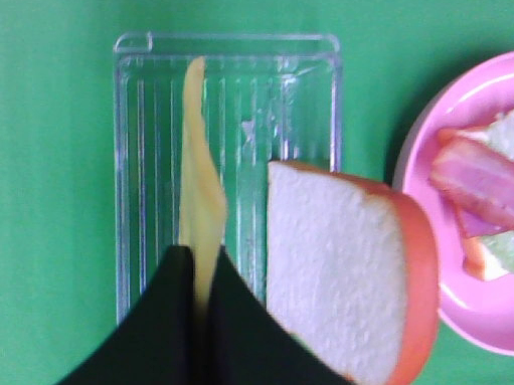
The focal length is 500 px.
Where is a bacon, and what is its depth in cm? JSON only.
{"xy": [473, 176], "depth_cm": 33.6}
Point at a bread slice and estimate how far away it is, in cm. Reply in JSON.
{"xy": [352, 281], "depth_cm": 25.0}
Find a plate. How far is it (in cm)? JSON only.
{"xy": [478, 308], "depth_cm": 36.6}
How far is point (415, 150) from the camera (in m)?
0.324
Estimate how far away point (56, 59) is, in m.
0.313
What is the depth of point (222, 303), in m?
0.089
